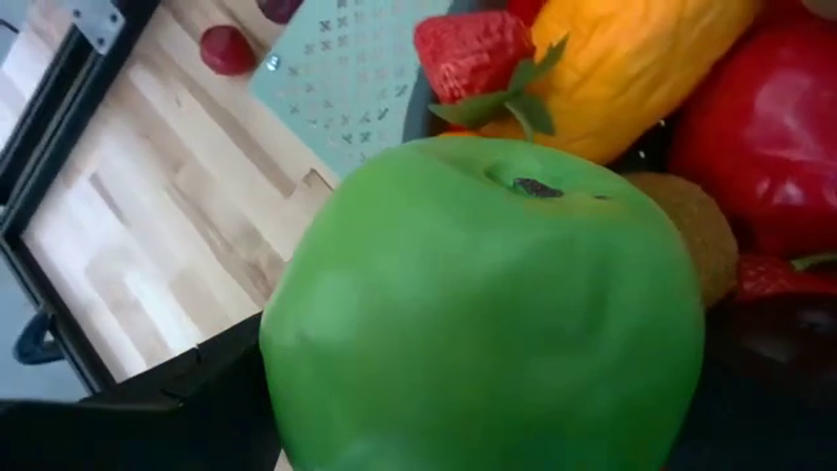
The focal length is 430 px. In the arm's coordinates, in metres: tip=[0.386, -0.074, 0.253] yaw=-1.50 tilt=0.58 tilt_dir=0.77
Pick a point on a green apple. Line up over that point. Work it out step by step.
Green apple: at (483, 301)
Going straight down, the gripper lands at: (461, 313)
Error right in the picture ≈ 0.017 m
Error up in the picture ≈ 0.006 m
Picture right, in the arm's axes = (cos(yaw), sin(yaw)) = (cos(-1.50), sin(-1.50)) = (0.071, -0.997)
Picture up, in the arm's axes = (-sin(yaw), cos(yaw)) = (0.997, 0.071)
Move = error right × picture right + error up × picture up = 0.017 × (0.071, -0.997) + 0.006 × (0.997, 0.071) = (0.007, -0.017) m
New position = tip + move = (0.386, -0.074) + (0.007, -0.017) = (0.393, -0.091) m
Length of the move = √(0.007² + (-0.017)²) = 0.018 m
Lined up before moving (within 0.02 m)? 0.018 < 0.02, so yes
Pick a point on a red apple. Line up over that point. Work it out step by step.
Red apple: at (772, 131)
Going straight down, the gripper lands at: (461, 313)
Error right in the picture ≈ 0.079 m
Error up in the picture ≈ 0.049 m
Picture right, in the arm's axes = (cos(yaw), sin(yaw)) = (cos(-1.50), sin(-1.50)) = (0.071, -0.997)
Picture up, in the arm's axes = (-sin(yaw), cos(yaw)) = (0.997, 0.071)
Move = error right × picture right + error up × picture up = 0.079 × (0.071, -0.997) + 0.049 × (0.997, 0.071) = (0.054, -0.075) m
New position = tip + move = (0.386, -0.074) + (0.054, -0.075) = (0.440, -0.149) m
Length of the move = √(0.054² + (-0.075)²) = 0.092 m
Lined up before moving (within 0.02 m)? 0.092 ≥ 0.02, so no
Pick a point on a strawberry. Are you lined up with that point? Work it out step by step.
Strawberry: at (478, 51)
Going straight down, the gripper lands at: (461, 313)
Error right in the picture ≈ 0.006 m
Error up in the picture ≈ 0.068 m
Picture right, in the arm's axes = (cos(yaw), sin(yaw)) = (cos(-1.50), sin(-1.50)) = (0.071, -0.997)
Picture up, in the arm's axes = (-sin(yaw), cos(yaw)) = (0.997, 0.071)
Move = error right × picture right + error up × picture up = 0.006 × (0.071, -0.997) + 0.068 × (0.997, 0.071) = (0.068, -0.001) m
New position = tip + move = (0.386, -0.074) + (0.068, -0.001) = (0.454, -0.075) m
Length of the move = √(0.068² + (-0.001)²) = 0.068 m
Lined up (within 0.02 m)? 0.068 ≥ 0.02, so no
